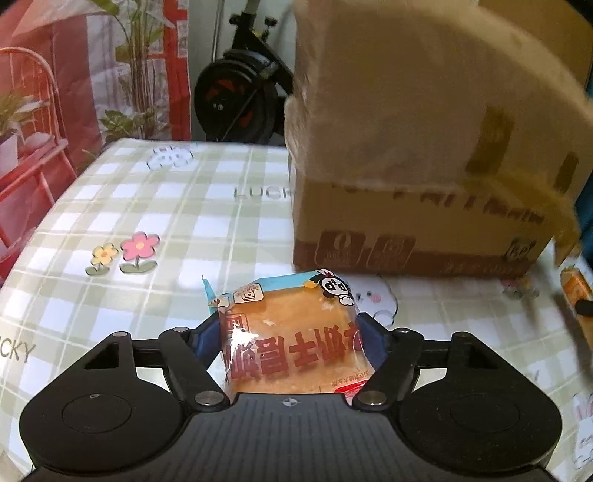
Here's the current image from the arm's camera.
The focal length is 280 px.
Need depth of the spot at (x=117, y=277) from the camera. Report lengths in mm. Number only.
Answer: 219
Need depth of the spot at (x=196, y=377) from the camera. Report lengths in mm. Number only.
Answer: 68
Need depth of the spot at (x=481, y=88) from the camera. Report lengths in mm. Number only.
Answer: 118
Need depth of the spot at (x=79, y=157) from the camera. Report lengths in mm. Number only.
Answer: 613
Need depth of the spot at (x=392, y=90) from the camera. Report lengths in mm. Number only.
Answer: 129
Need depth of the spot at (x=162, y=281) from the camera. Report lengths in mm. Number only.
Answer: 224
